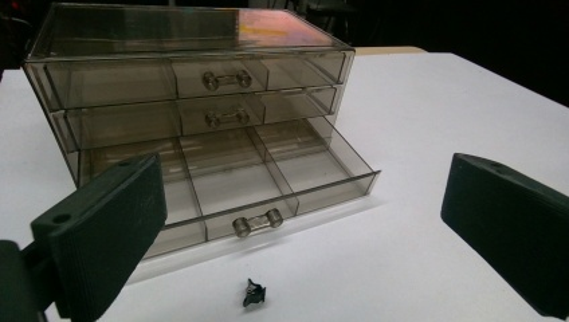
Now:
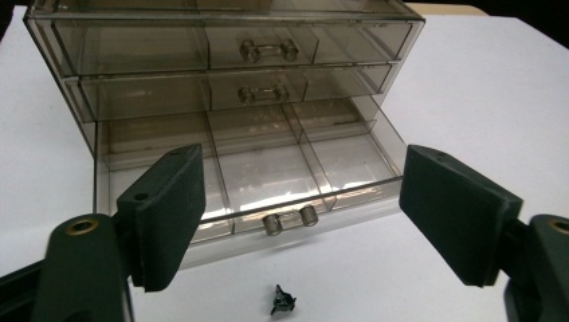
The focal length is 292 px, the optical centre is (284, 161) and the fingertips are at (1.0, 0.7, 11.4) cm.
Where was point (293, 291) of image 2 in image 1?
[263, 283]
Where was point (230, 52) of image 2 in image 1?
[195, 84]
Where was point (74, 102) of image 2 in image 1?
[60, 133]
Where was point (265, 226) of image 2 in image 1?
[235, 229]
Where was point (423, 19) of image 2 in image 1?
[353, 49]
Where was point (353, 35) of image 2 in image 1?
[299, 65]
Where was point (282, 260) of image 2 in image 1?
[253, 260]
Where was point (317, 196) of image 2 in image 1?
[280, 197]
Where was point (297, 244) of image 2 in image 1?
[267, 246]
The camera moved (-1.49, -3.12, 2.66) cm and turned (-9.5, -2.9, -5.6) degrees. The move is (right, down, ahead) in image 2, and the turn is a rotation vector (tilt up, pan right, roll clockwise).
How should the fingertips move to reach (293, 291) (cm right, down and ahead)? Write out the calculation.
Same point in image 1: (263, 283)
Lens distortion: small
Corrected for the turn = (263, 283) rotated by (9.5, 2.9, 5.6) degrees = (270, 227)
Shift in y = 227 - 291 = -64 px
Pixels from centre = 227 - 161 = 66 px
Depth = (focal length × move down - pixels from centre × move ahead) / shift = (292 × (-3.12) - 66 × 2.66) / (-64) = (-911.04 - 175.56) / (-64) = -1086.6 / (-64) = 17.0 cm
Right of the camera = (x - centre x) × depth / focal length = (293 - 284) × 17.0 / 292 = 0.5 cm
Down from the camera = (y - centre y) × depth / focal length = (291 - 161) × 17.0 / 292 = 7.6 cm
From the fingertips = (right, down, depth) - fingertips = (0.5, 7.6, 17.0) - (1.0, 0.7, 11.4) = (-0.5, 6.9, 5.6) cm
Would closing now pinch that exact spot? no
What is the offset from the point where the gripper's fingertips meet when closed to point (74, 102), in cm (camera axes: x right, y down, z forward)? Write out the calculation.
Same point in image 1: (60, 133)
Lens distortion: small
Corrected for the turn = (60, 133) rotated by (9.5, 2.9, 5.6) degrees = (81, 64)
Shift in y = 64 - 102 = -38 px
Pixels from centre = 64 - 161 = -97 px
Depth = (focal length × move down - pixels from centre × move ahead) / shift = (292 × (-3.12) - (-97) × 2.66) / (-38) = (-911.04 - (-258.02)) / (-38) = -653.02 / (-38) = 17.2 cm
Right of the camera = (x - centre x) × depth / focal length = (74 - 284) × 17.2 / 292 = -12.4 cm
Down from the camera = (y - centre y) × depth / focal length = (102 - 161) × 17.2 / 292 = -3.5 cm
From the fingertips = (right, down, depth) - fingertips = (-12.4, -3.5, 17.2) - (1.0, 0.7, 11.4) = (-13.4, -4.2, 5.8) cm
Would closing now pinch that exact spot? no
